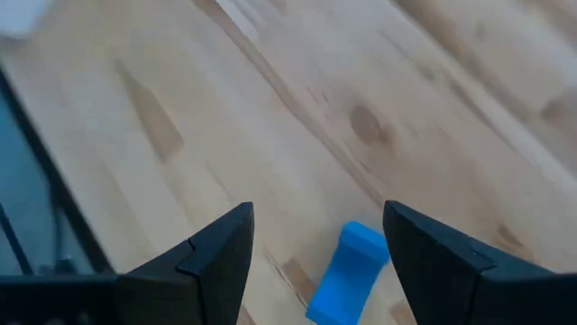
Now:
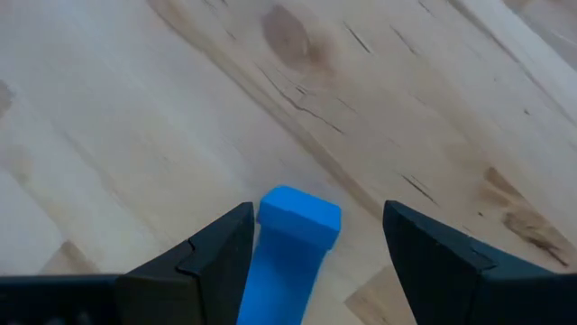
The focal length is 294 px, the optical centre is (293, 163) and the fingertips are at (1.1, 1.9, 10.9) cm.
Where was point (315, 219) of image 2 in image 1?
[373, 242]
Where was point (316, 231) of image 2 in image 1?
[375, 253]
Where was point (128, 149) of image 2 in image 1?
[250, 183]
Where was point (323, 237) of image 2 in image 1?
[379, 257]
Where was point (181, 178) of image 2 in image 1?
[283, 207]
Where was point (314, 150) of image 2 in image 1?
[376, 199]
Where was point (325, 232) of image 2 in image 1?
[380, 251]
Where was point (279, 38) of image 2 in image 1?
[361, 125]
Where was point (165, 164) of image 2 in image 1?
[273, 197]
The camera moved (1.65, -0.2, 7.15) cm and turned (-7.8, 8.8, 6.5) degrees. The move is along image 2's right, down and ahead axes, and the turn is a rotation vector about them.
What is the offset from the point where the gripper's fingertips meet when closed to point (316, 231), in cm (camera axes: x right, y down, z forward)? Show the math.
Match in image 1: (375, 253)
Lens distortion: small
Without the rotation = (375, 253) rotated by (7.8, -8.8, -6.5) degrees = (333, 202)
Disparity in y = 202 - 231 = -29 px
Pixels from centre = 202 - 163 = 39 px
Depth = (focal length * move down - pixels from centre * move ahead) / disparity = (294 * (-0.2) - 39 * 7.15) / (-29) = (-58.8 - 278.85) / (-29) = -337.65 / (-29) = 11.6 cm
Right of the camera = (x - centre x) * depth / focal length = (316 - 293) * 11.6 / 294 = 0.9 cm
Down from the camera = (y - centre y) * depth / focal length = (231 - 163) * 11.6 / 294 = 2.7 cm
Offset = (right, down, depth) - fingertips = (0.9, 2.7, 11.6) - (1.1, 1.9, 10.9) = (-0.2, 0.8, 0.7) cm
Would the fingertips close on that exact spot? maybe
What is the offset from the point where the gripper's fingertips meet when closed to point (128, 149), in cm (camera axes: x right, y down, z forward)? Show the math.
Match in image 1: (250, 183)
Lens distortion: small
Without the rotation = (250, 183) rotated by (7.8, -8.8, -6.5) degrees = (203, 150)
Disparity in x = 203 - 128 = 75 px
Pixels from centre = 203 - 293 = -90 px
Depth = (focal length * move right - pixels from centre * move ahead) / disparity = (294 * 1.65 - (-90) * 7.15) / 75 = (485.1 - (-643.5)) / 75 = 1128.6 / 75 = 15.0 cm
Right of the camera = (x - centre x) * depth / focal length = (128 - 293) * 15.0 / 294 = -8.4 cm
Down from the camera = (y - centre y) * depth / focal length = (149 - 163) * 15.0 / 294 = -0.7 cm
Offset = (right, down, depth) - fingertips = (-8.4, -0.7, 15.0) - (1.1, 1.9, 10.9) = (-9.5, -2.6, 4.1) cm
Would the fingertips close on that exact spot? no
